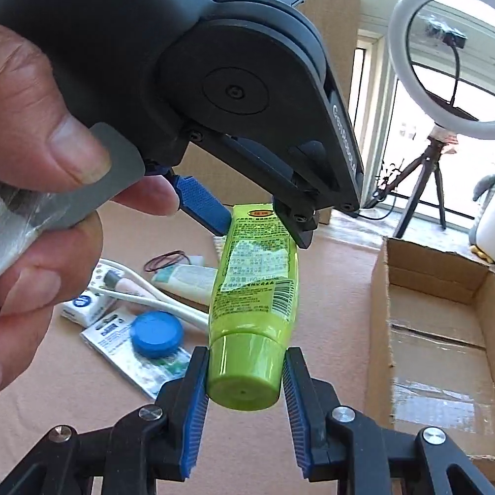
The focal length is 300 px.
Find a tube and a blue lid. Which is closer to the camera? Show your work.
Tube: pixel (254, 297), depth ≈ 12.1 cm
Blue lid: pixel (155, 332), depth ≈ 26.4 cm
Compare the depths: 12.1 < 26.4
Closer to the camera: tube
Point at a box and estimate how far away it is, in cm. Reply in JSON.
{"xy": [453, 363], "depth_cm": 24.6}
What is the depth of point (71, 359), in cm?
24.1
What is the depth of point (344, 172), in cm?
10.9
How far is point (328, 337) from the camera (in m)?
0.28
